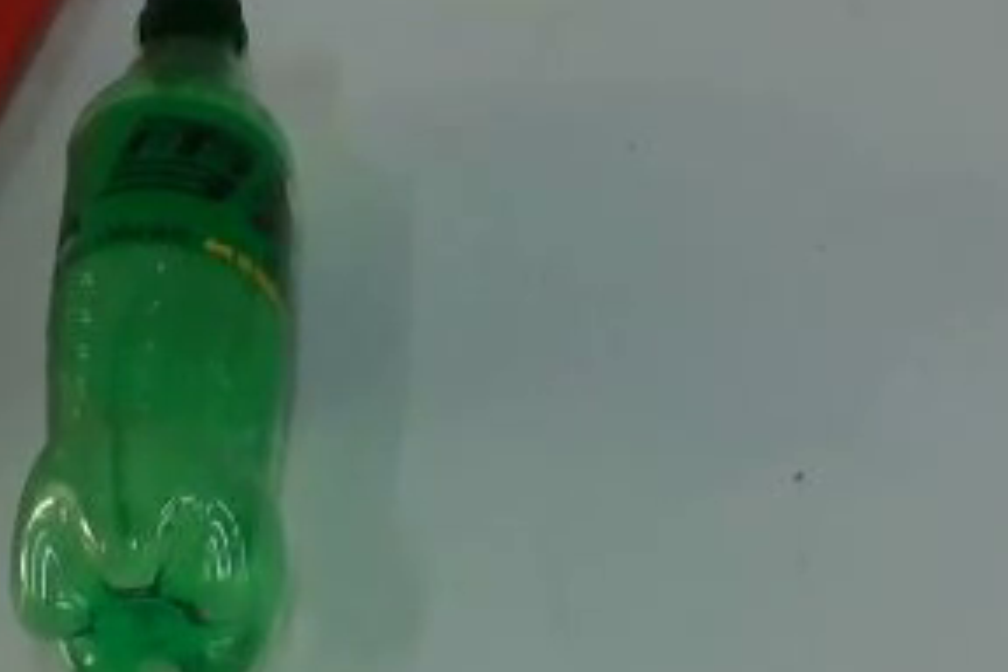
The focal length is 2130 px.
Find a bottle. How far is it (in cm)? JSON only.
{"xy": [148, 551], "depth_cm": 46.0}
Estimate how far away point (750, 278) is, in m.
0.577
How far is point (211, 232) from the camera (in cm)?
51.8
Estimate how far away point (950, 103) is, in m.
0.619
